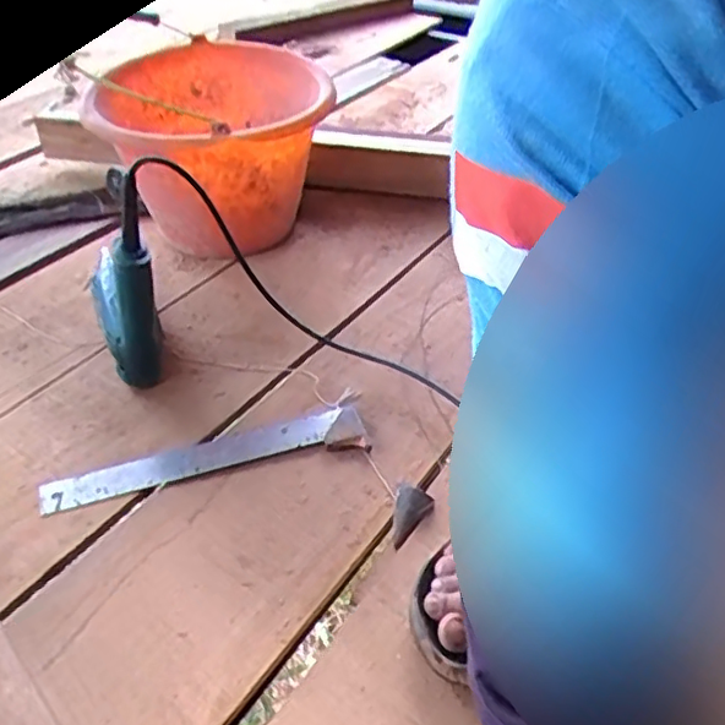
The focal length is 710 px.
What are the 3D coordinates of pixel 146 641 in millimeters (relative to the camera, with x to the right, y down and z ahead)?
(-165, 212, 544)

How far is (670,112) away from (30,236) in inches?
32.15

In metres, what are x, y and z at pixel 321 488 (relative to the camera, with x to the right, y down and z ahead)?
(-0.037, 0.114, 0.645)

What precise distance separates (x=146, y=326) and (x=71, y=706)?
1.097ft

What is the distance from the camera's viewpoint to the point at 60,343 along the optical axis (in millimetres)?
752

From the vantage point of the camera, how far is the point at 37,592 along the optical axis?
57.0 cm

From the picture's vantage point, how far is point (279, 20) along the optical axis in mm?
1599

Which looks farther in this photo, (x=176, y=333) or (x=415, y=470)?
(x=176, y=333)

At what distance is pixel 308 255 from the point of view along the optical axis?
2.977 ft

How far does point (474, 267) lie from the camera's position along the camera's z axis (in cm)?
23.2

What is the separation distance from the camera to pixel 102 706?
506mm

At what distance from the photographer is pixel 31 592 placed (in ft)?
1.871

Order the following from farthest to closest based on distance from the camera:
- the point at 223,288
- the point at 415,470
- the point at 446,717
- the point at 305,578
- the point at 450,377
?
the point at 223,288 → the point at 450,377 → the point at 415,470 → the point at 305,578 → the point at 446,717

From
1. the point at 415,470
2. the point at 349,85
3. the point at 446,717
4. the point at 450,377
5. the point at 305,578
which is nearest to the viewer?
the point at 446,717

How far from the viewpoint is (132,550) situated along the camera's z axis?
0.594m

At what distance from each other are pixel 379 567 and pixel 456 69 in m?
1.130

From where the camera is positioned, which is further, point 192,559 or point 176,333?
point 176,333

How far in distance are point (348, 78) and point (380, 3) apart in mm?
324

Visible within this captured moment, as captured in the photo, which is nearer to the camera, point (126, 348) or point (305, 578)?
point (305, 578)

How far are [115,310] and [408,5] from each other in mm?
1224

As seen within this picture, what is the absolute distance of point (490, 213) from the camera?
21.4cm

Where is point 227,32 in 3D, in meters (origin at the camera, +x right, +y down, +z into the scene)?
(-0.267, -0.652, 1.408)
